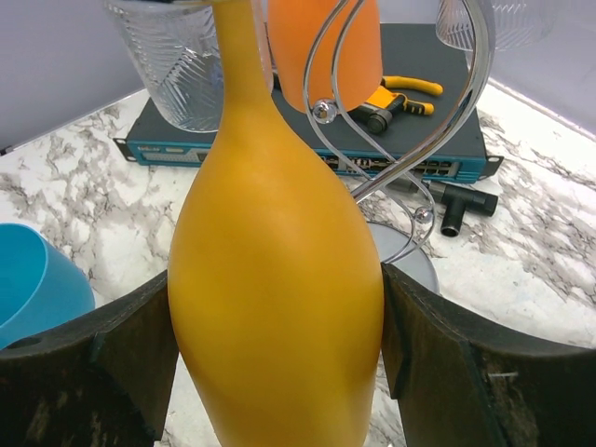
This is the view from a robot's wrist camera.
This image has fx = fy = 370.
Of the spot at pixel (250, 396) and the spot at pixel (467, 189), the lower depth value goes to the spot at pixel (250, 396).
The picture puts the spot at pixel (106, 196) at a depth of 0.474 m.
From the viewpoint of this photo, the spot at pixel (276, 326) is 0.090 m away.
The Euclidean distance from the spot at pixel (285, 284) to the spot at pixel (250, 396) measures 0.035 m.
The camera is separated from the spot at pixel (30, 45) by 0.511 m.
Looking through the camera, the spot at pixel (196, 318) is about 0.095 m away.
